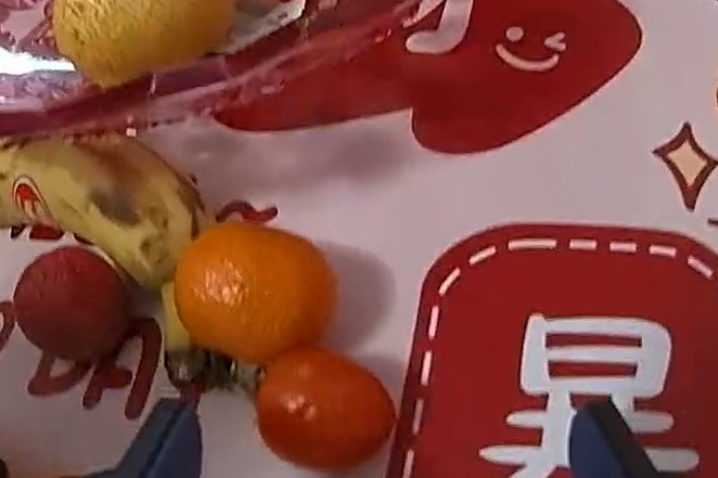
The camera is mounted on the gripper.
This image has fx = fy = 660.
Operator: How much jaw opening does the tomato seen at (323, 409) require (cm)? Just the number.
Robot: 3.0
Operator: Along the viewing direction, how far away is the tomato seen at (323, 409) (cm)? Just the number.
Robot: 13.8
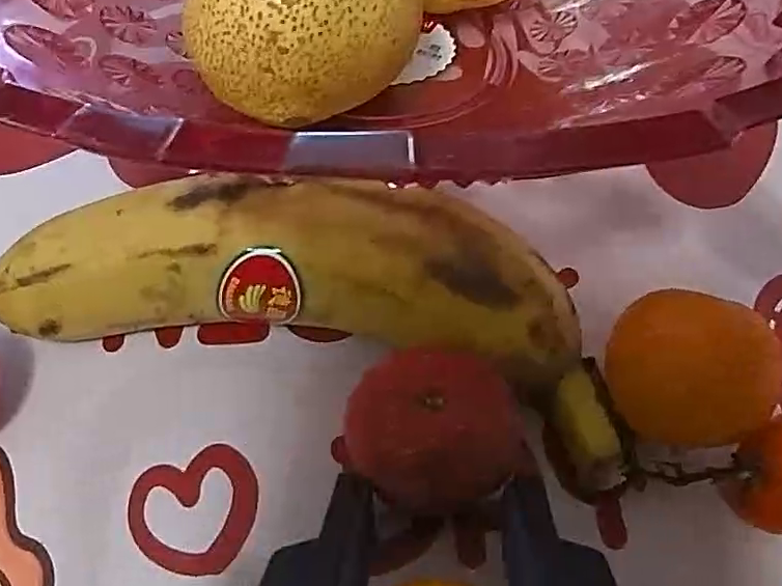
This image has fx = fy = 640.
Operator: How much jaw opening does the rough red lychee seen at (431, 424) require (cm)? Just the number.
Robot: 3.3
Operator: Along the viewing direction, how far away is the banana seen at (276, 263) (cm)? Just the number.
Robot: 12.9
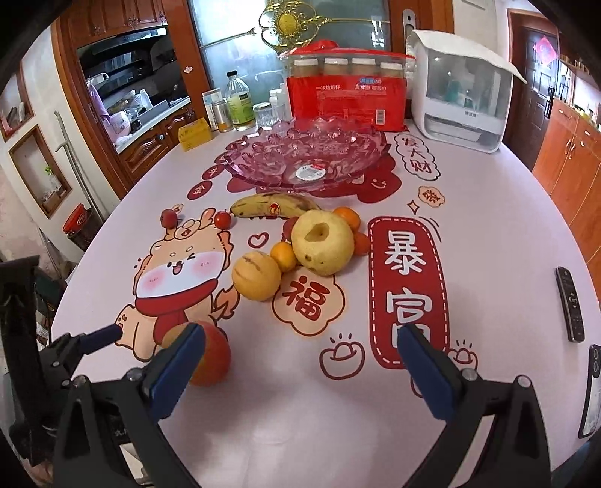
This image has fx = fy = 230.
Operator: How much jaw opening does the yellow pear seen at (323, 242) require (cm)? Just the number.
Robot: 7.1
Operator: Along the viewing direction, how far away is the spotted banana seen at (274, 206) (cm)? Just the number.
Robot: 31.6
